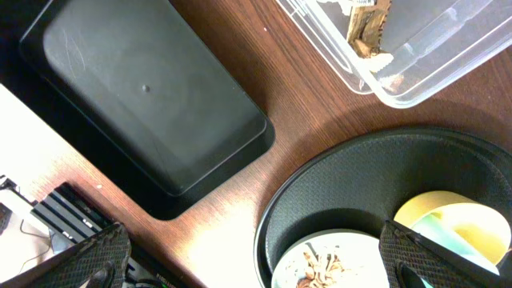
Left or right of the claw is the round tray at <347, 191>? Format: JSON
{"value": "right"}
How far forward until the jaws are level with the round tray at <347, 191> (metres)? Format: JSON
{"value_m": 0.201}
